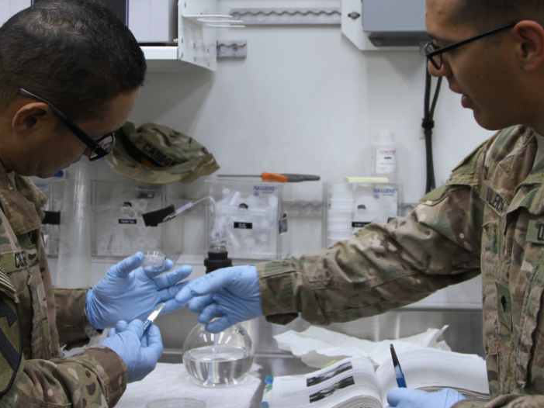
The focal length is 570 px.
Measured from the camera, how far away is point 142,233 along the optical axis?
197 cm

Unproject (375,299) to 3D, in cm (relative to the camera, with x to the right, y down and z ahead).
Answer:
(25, 23, 136)

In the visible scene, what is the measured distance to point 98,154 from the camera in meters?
1.02

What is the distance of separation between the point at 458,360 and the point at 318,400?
0.41 m

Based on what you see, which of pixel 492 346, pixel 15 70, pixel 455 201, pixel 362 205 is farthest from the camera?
pixel 362 205

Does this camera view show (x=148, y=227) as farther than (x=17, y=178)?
Yes

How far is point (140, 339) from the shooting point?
1.28 meters

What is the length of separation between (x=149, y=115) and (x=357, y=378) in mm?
1196

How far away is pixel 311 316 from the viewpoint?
54.3 inches

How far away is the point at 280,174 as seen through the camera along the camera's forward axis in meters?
1.89

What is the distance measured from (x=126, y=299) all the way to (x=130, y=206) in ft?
2.12

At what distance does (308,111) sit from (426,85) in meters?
0.41

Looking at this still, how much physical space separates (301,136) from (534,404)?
1.29 m

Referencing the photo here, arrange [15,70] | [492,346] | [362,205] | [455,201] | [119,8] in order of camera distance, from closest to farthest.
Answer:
[15,70]
[492,346]
[455,201]
[119,8]
[362,205]

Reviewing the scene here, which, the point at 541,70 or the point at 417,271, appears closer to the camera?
the point at 541,70

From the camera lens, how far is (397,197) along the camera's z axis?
1.84m

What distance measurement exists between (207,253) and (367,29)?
837 millimetres

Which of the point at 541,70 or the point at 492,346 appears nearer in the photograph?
the point at 541,70

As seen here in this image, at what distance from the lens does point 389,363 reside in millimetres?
1435

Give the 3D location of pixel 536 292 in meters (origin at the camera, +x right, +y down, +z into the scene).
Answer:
(0.42, 0.14, 0.89)

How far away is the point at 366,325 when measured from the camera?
1727 millimetres

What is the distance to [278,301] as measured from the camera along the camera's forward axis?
138 centimetres

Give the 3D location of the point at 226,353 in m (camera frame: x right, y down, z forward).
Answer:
(-0.12, 0.39, 1.50)
